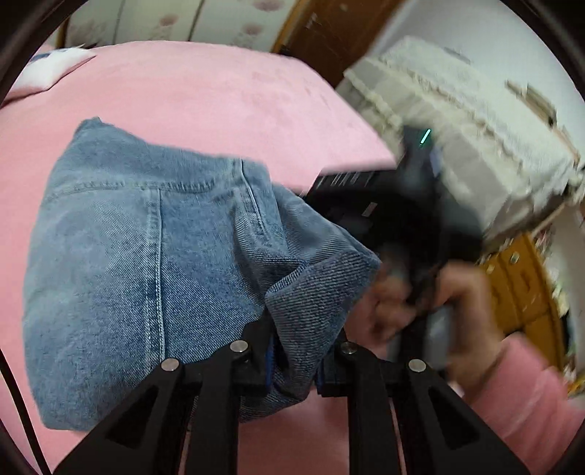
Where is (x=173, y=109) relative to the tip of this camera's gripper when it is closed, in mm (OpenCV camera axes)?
(-216, -289, 185)

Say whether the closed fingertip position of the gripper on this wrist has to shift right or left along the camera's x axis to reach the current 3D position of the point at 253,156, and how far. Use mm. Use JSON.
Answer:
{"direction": "left", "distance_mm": 56}

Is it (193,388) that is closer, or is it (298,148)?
(193,388)

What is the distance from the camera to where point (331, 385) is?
6.8 centimetres

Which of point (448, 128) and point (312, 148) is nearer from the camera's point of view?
point (312, 148)

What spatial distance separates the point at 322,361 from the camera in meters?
0.078

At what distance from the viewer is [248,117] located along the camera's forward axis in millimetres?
377

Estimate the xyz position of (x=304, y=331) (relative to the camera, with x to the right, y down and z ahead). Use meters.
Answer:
(0.004, 0.030, 0.078)

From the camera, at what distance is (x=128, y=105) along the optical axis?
28.3cm

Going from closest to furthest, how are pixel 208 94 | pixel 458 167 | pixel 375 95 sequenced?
pixel 208 94 < pixel 458 167 < pixel 375 95

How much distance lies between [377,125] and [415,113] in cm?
27.5

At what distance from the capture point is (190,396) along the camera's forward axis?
0.063 meters

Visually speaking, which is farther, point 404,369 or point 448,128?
point 448,128

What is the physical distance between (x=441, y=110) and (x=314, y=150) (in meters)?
0.991

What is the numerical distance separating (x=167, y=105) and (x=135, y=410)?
0.465 metres

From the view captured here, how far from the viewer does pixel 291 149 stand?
1.169ft

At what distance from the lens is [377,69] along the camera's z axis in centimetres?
112.0

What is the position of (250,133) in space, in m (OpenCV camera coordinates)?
(-0.070, -0.194, 0.344)

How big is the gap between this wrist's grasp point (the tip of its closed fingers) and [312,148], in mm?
334

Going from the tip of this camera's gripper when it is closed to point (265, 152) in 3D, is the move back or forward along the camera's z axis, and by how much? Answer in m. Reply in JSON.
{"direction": "forward", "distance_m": 0.198}

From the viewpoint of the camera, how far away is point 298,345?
0.257 ft

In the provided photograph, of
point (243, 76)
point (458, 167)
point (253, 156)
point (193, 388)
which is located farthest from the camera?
point (458, 167)

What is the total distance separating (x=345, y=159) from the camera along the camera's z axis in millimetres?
404

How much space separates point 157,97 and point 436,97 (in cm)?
128.3

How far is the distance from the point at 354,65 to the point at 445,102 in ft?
2.986

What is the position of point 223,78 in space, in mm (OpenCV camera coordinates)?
(-187, -465, 468)

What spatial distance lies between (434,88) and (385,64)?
48.4cm
